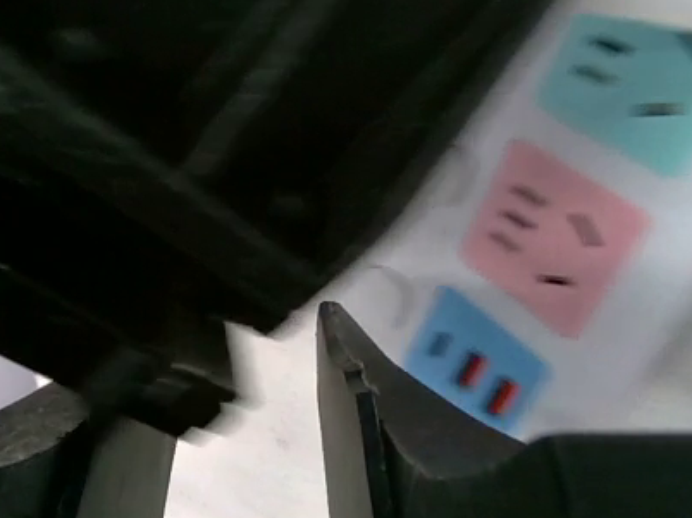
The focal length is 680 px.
How wide do my fingers need to spread to hold the pink rectangular plug block seen at (553, 234)?
A. 1.5 inches B. 2.1 inches

A

Can you tell how far the pink rectangular plug block seen at (553, 234) is from the camera?
A. 3.4 inches B. 6.4 inches C. 23.5 inches D. 12.3 inches

B

What's the range from the camera to the white plastic power strip seen at (627, 157)?
A. 6.0 inches B. 1.5 inches C. 12.3 inches D. 3.0 inches

A

